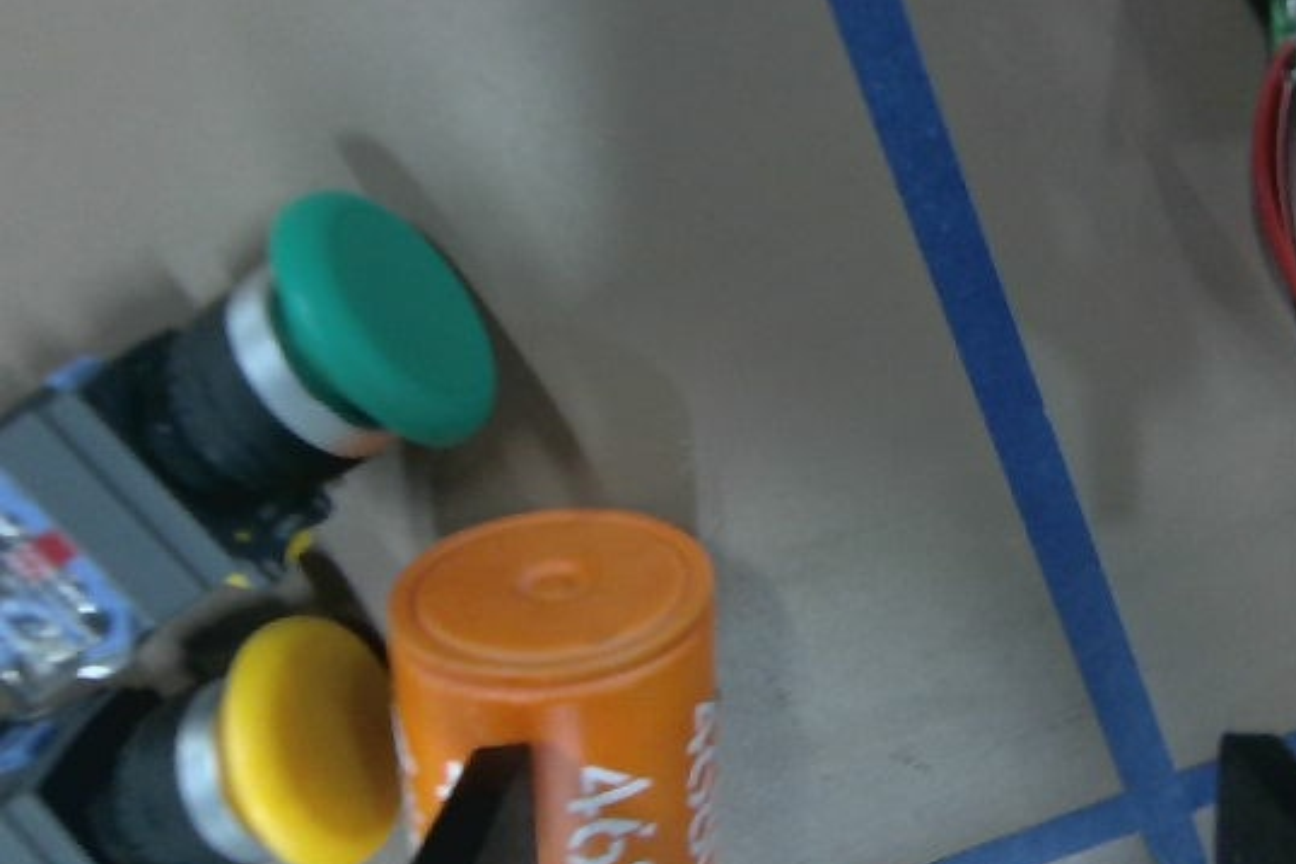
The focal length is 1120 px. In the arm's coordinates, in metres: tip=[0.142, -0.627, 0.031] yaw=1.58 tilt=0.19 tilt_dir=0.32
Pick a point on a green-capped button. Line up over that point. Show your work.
Green-capped button: at (382, 334)
Going straight down, the gripper lands at: (838, 631)
Error right in the image ~ -0.062 m
Error up in the image ~ 0.065 m
Image right, in the arm's axes = (cos(yaw), sin(yaw)) = (cos(1.58), sin(1.58)) = (-0.009, 1.000)
Image up, in the arm's axes = (-sin(yaw), cos(yaw)) = (-1.000, -0.009)
Move = error right * image right + error up * image up = -0.062 * (-0.009, 1.000) + 0.065 * (-1.000, -0.009) = (-0.064, -0.063) m
New position = tip + move = (0.142, -0.627) + (-0.064, -0.063) = (0.078, -0.690) m
Length of the move = sqrt((-0.064)**2 + (-0.063)**2) = 0.090 m
Lined up before the move (within 0.02 m)? 0.090 >= 0.02, so no
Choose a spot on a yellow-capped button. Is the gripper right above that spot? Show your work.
Yellow-capped button: at (307, 763)
Going straight down, the gripper lands at: (838, 631)
Error right in the image ~ -0.081 m
Error up in the image ~ -0.001 m
Image right, in the arm's axes = (cos(yaw), sin(yaw)) = (cos(1.58), sin(1.58)) = (-0.009, 1.000)
Image up, in the arm's axes = (-sin(yaw), cos(yaw)) = (-1.000, -0.009)
Move = error right * image right + error up * image up = -0.081 * (-0.009, 1.000) + (-0.001) * (-1.000, -0.009) = (0.002, -0.081) m
New position = tip + move = (0.142, -0.627) + (0.002, -0.081) = (0.144, -0.708) m
Length of the move = sqrt(0.002**2 + (-0.081)**2) = 0.081 m
Lined up (within 0.02 m)? 0.081 >= 0.02, so no
